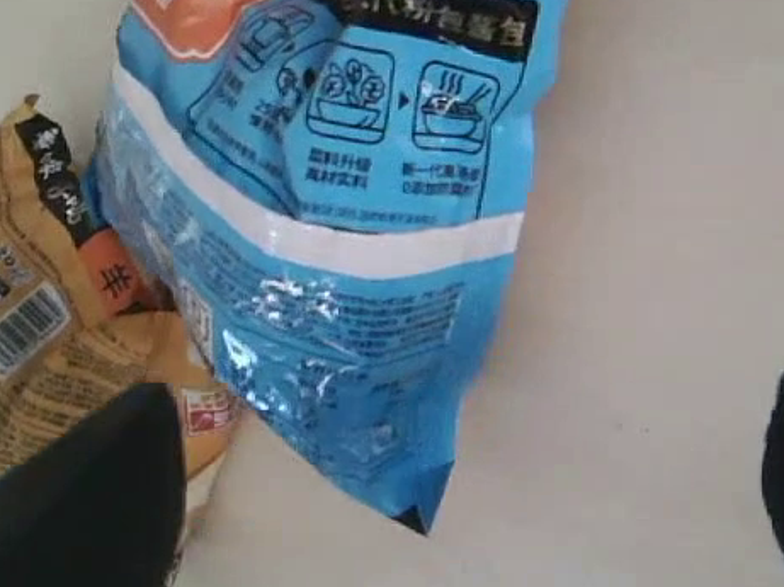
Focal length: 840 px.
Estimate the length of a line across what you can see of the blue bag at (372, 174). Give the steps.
True span ≈ 9.8 cm
Edges: (104, 115), (522, 208)
Span in the image = √((522 − 104)² + (208 − 115)²) = 428 px
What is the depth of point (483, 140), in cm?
15.9
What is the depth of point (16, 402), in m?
0.28
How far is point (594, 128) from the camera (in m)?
0.18
